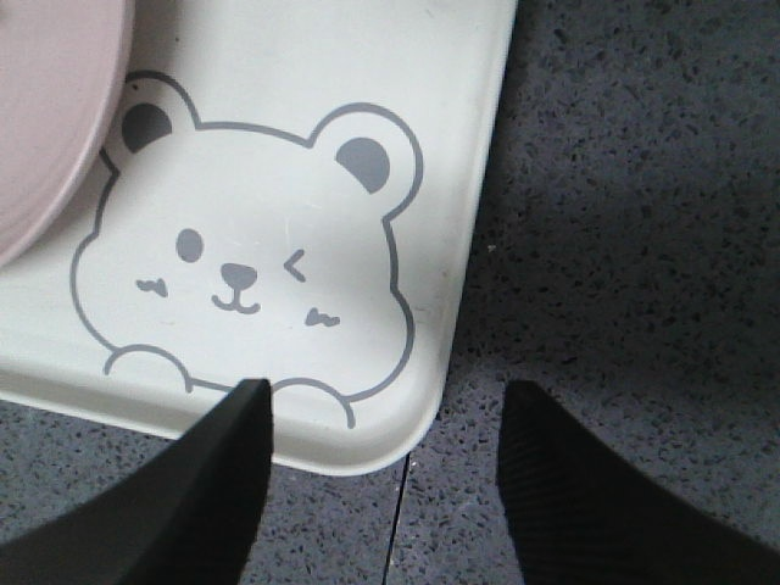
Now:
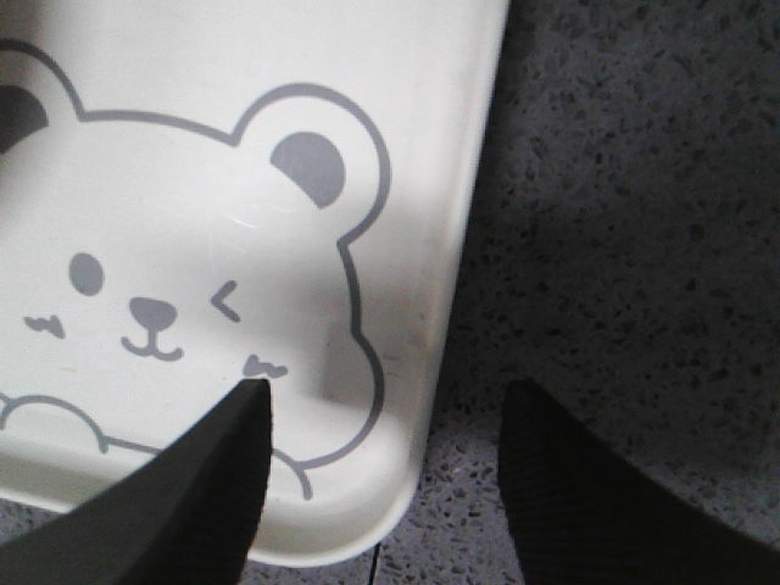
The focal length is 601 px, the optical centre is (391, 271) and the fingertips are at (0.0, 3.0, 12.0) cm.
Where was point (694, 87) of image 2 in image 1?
[639, 107]
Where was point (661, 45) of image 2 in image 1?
[615, 78]
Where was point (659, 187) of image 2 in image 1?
[618, 178]
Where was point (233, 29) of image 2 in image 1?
[312, 65]
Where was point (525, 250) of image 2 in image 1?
[522, 226]
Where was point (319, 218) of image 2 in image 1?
[369, 201]
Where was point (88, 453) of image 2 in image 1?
[177, 393]
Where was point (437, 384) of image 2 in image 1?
[454, 332]
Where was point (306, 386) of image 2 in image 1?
[353, 333]
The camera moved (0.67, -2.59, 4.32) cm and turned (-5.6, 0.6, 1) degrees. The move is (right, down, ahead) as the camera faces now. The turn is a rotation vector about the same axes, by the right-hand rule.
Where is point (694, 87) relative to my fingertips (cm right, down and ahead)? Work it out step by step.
Same point in image 1: (639, 107)
Lens distortion: small
Without the rotation = (639, 107) rotated by (5.6, -0.6, -1) degrees = (636, 38)
Disparity in x = 636 - 694 = -58 px
Pixels from centre = 636 - 391 = 245 px
Depth = (focal length * move right - pixels from centre * move ahead) / disparity = (601 * 0.67 - 245 * 4.32) / (-58) = (402.67 - 1058.4) / (-58) = -655.73 / (-58) = 11.3 cm
Right of the camera = (x - centre x) * depth / focal length = (694 - 391) * 11.3 / 601 = 5.7 cm
Down from the camera = (y - centre y) * depth / focal length = (87 - 271) * 11.3 / 601 = -3.5 cm
From the fingertips = (right, down, depth) - fingertips = (5.7, -3.5, 11.3) - (0.0, 3.0, 12.0) = (5.7, -6.5, -0.7) cm
Would the fingertips close on that exact spot? no
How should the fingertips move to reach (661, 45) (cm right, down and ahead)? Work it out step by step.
Same point in image 1: (615, 78)
Lens distortion: small
Without the rotation = (615, 78) rotated by (5.6, -0.6, -1) degrees = (612, 8)
Disparity in x = 612 - 661 = -49 px
Pixels from centre = 612 - 391 = 221 px
Depth = (focal length * move right - pixels from centre * move ahead) / disparity = (601 * 0.67 - 221 * 4.32) / (-49) = (402.67 - 954.72) / (-49) = -552.05 / (-49) = 11.3 cm
Right of the camera = (x - centre x) * depth / focal length = (661 - 391) * 11.3 / 601 = 5.1 cm
Down from the camera = (y - centre y) * depth / focal length = (45 - 271) * 11.3 / 601 = -4.2 cm
From the fingertips = (right, down, depth) - fingertips = (5.1, -4.2, 11.3) - (0.0, 3.0, 12.0) = (5.1, -7.2, -0.7) cm
Would the fingertips close on that exact spot? no
